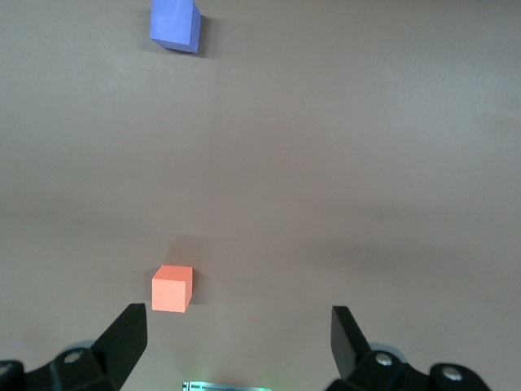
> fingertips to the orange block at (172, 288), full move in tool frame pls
147 millimetres left, 150 millimetres down and 384 millimetres forward
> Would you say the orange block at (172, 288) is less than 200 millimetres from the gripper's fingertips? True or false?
False
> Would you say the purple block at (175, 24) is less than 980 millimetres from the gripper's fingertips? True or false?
True
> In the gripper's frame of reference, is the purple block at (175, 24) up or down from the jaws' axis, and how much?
276 millimetres up
